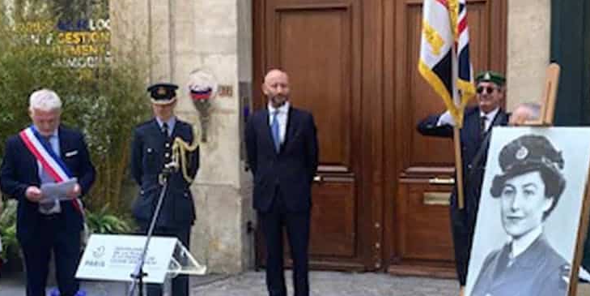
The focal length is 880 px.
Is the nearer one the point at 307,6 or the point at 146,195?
the point at 146,195

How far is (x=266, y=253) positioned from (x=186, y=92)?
238 cm

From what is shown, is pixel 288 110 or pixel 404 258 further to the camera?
pixel 404 258

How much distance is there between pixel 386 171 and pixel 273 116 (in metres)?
1.98

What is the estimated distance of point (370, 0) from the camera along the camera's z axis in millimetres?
7948

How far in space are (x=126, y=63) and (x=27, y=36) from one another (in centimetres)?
91

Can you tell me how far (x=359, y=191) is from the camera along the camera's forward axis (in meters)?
8.14

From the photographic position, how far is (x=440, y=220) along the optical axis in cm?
787

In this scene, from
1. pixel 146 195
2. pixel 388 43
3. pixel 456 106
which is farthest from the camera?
pixel 388 43

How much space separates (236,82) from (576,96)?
306cm

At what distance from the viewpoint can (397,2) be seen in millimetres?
7862

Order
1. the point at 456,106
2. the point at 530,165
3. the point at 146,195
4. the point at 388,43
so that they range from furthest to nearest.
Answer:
1. the point at 388,43
2. the point at 146,195
3. the point at 456,106
4. the point at 530,165

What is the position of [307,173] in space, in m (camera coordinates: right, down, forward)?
(0.10, 0.19, 6.39)

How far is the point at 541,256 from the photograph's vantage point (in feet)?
12.7

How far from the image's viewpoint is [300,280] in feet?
20.8

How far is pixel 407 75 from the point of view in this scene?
7824 millimetres

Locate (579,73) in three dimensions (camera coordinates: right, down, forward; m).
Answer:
(2.30, -0.60, 6.97)

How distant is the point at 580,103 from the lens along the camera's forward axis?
698cm

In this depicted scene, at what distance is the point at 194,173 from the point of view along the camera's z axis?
635 centimetres

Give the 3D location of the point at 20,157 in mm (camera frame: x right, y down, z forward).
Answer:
(-1770, 64, 5782)

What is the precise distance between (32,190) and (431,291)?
11.4 feet

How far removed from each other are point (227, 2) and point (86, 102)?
5.32 feet

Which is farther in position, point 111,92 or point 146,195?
point 111,92
